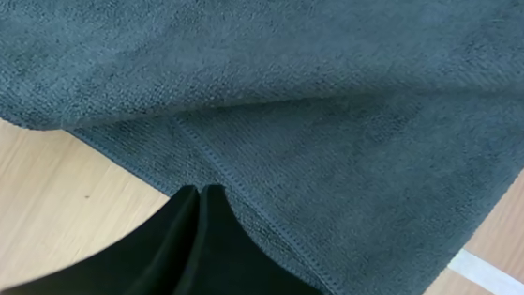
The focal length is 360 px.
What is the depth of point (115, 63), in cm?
17.4
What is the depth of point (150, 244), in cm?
7.3
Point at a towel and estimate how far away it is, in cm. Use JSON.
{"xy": [268, 14], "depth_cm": 19.1}
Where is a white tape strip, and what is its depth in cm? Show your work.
Position in the image: (493, 272)
Edge pixels: (493, 293), (505, 273)
Apparent size = sqrt((505 - 493)^2 + (293 - 273)^2) = 23 px
Actual size ≈ 1.2 cm
Distance = focal length * actual size / apparent size = 360 * 1.2 / 23 = 18.8 cm
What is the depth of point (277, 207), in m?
0.182
